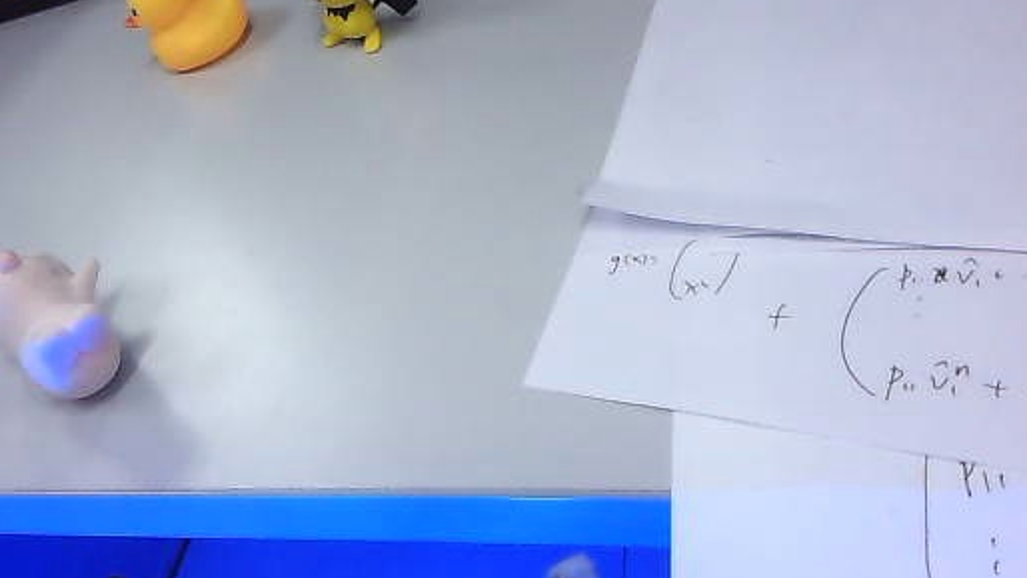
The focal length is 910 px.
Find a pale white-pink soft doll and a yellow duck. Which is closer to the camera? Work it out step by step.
Pale white-pink soft doll: pixel (38, 309), depth ≈ 27.6 cm
Yellow duck: pixel (198, 25), depth ≈ 41.8 cm
Compare the depths: 27.6 < 41.8
Closer to the camera: pale white-pink soft doll
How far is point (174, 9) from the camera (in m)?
0.41
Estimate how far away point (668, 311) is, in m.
0.24
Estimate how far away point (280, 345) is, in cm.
28.2
